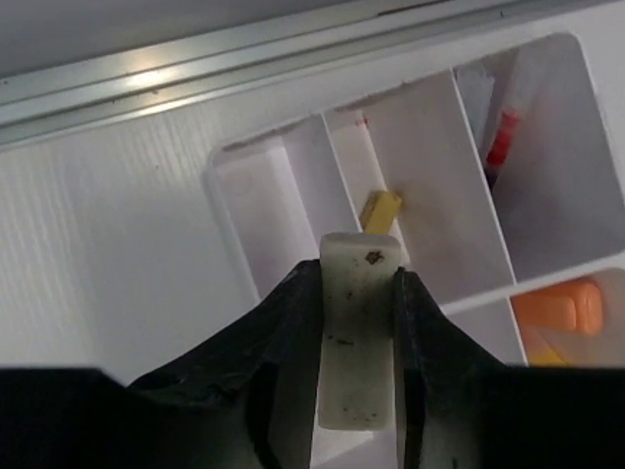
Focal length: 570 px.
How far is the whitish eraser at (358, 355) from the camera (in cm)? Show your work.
Real span ≈ 5.1 cm
Edges: (358, 429), (360, 234)
Span in the image = √((360 - 358)² + (429 - 234)²) = 195 px
Depth = focal length · real span / span in the image = 570 · 5.1 / 195 = 14.9 cm
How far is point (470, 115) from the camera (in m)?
0.24
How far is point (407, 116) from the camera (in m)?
0.28
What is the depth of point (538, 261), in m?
0.25
